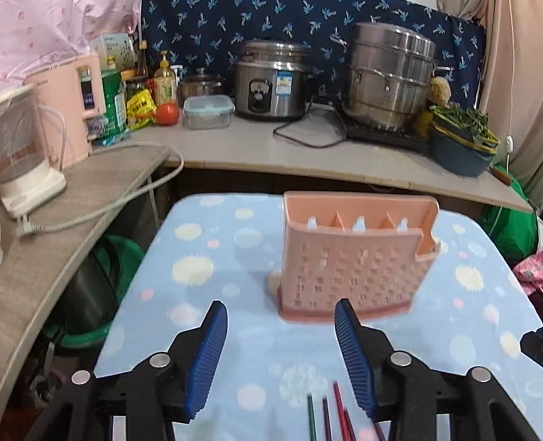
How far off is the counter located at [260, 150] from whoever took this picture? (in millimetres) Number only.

671

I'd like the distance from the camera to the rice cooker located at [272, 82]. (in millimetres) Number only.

768

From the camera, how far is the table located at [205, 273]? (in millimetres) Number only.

391

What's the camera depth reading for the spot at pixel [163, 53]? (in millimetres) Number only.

820

